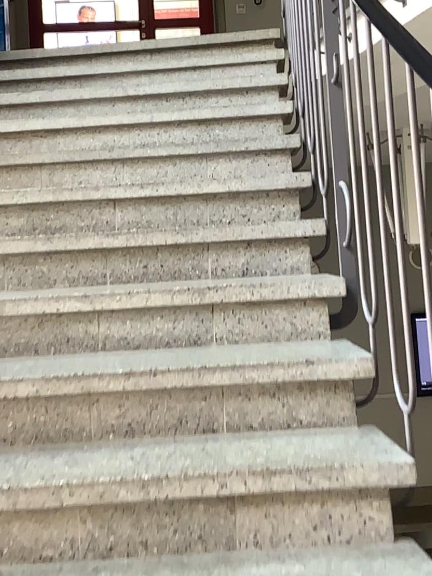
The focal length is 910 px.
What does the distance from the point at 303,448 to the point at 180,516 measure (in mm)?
285

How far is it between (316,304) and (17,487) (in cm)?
95

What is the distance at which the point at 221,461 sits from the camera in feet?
6.16

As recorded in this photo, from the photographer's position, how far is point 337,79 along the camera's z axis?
8.23ft

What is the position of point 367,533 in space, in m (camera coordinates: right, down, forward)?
(0.29, 0.47, 1.82)

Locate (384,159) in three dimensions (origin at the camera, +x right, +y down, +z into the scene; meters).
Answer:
(0.36, -0.28, 1.95)

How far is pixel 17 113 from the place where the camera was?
3723mm

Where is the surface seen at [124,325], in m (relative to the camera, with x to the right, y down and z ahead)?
(-0.24, 0.10, 2.42)

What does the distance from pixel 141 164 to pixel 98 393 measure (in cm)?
131

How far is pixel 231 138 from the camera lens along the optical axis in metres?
3.41

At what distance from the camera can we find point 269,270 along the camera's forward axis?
8.46ft

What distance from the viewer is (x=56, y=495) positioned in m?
1.82

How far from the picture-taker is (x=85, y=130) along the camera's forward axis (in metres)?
3.52

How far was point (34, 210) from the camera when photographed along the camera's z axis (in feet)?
9.63

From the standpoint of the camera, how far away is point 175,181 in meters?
3.08
